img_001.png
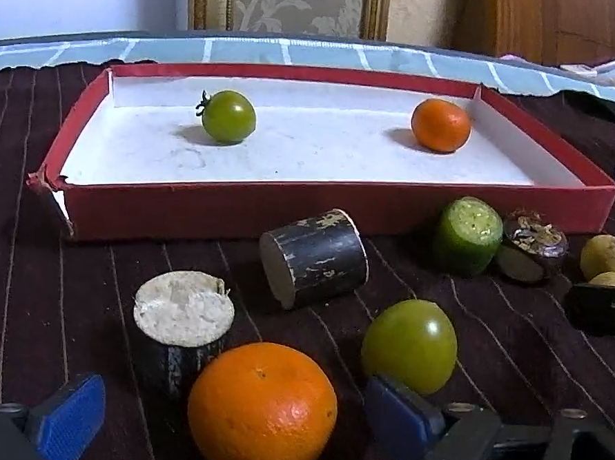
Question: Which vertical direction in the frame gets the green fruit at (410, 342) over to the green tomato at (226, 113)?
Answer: Up.

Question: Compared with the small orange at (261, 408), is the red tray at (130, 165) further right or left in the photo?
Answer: Left.

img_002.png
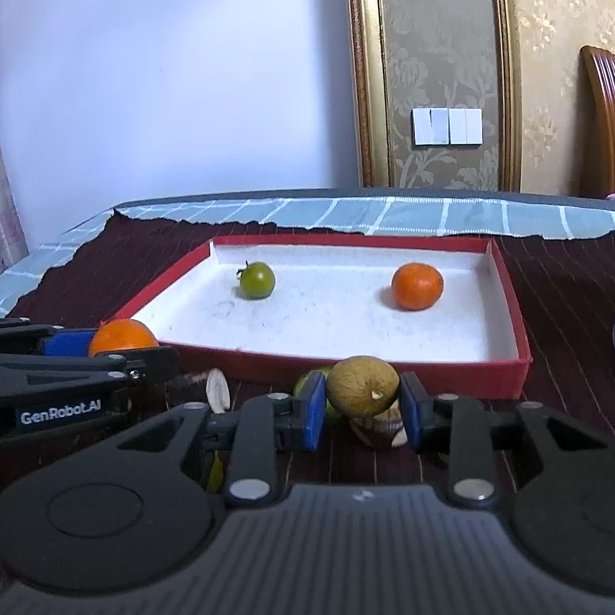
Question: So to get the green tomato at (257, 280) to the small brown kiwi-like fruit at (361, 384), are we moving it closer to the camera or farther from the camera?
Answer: Closer.

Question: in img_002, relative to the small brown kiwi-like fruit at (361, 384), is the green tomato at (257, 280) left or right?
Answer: Left.

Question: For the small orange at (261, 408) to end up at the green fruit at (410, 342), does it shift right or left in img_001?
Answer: Right.

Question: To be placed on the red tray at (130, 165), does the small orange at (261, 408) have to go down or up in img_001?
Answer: Up.

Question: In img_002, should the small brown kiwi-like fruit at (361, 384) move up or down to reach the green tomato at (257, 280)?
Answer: Up.

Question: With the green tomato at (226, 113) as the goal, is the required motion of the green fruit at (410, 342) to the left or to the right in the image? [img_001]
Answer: Left.

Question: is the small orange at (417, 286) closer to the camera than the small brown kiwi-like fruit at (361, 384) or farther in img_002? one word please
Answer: Farther.

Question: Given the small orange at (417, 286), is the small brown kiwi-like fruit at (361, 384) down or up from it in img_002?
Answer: Down.

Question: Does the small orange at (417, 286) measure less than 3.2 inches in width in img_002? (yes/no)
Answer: Yes.

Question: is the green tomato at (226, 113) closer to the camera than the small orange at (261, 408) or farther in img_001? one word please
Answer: Farther.

